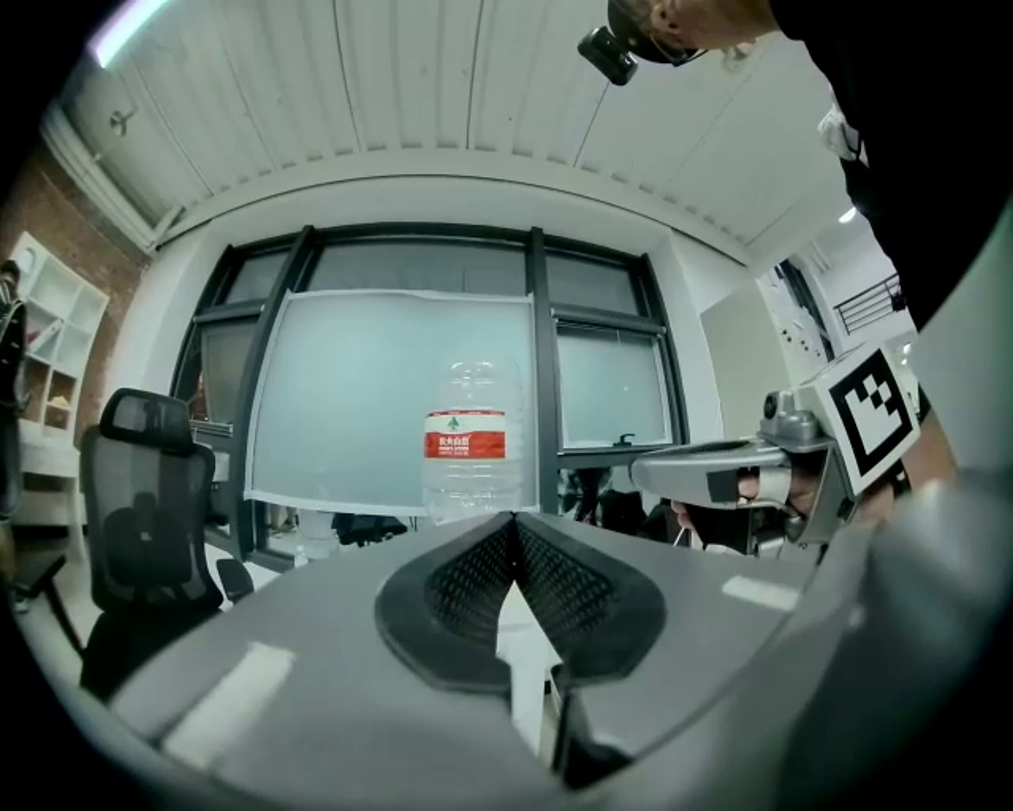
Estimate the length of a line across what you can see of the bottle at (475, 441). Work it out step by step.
Real span: about 20.8 cm
Edges: (425, 441), (521, 442)
Span in pixels = sqrt((521 - 425)^2 + (442 - 441)^2) = 96 px
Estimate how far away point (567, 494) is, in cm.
118.0
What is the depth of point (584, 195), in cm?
122.6
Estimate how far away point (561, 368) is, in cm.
129.5
